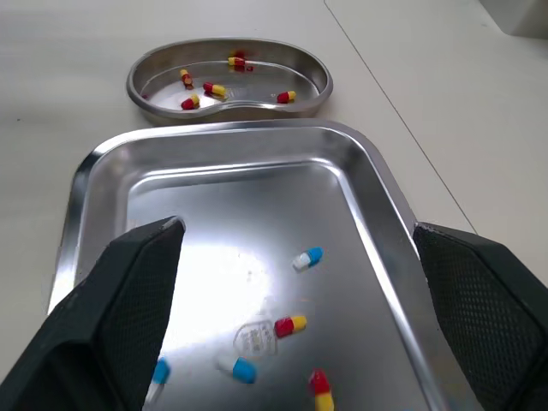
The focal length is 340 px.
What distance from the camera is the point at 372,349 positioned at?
18.5 cm

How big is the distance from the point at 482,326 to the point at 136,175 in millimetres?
224

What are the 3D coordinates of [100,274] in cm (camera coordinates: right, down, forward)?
(-3.4, 1.3, 6.4)

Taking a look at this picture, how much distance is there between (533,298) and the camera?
0.06 m

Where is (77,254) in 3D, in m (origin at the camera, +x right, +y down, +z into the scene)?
(-0.104, 0.025, 0.176)

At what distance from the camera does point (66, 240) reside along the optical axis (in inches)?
7.06

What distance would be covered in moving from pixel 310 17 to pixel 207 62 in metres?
0.17

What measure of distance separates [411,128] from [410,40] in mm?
173

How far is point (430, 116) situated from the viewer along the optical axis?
31.8 cm

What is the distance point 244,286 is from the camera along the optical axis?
0.655 feet

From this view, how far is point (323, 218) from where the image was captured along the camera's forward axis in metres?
0.23

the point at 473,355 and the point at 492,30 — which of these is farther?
the point at 492,30

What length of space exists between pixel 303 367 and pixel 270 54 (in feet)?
0.95

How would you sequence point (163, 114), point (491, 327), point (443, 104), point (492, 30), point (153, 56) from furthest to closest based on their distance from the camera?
point (492, 30)
point (443, 104)
point (153, 56)
point (163, 114)
point (491, 327)

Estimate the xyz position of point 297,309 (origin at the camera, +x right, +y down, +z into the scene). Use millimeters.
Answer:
(14, 59, 194)

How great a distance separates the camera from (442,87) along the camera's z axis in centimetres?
35.0

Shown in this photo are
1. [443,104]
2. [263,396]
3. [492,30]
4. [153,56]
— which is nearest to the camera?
[263,396]

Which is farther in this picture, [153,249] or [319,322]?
[319,322]

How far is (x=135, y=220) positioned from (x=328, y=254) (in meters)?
0.13

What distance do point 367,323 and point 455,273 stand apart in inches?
4.95

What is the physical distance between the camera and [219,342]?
179 millimetres

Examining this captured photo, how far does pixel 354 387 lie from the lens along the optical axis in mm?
172
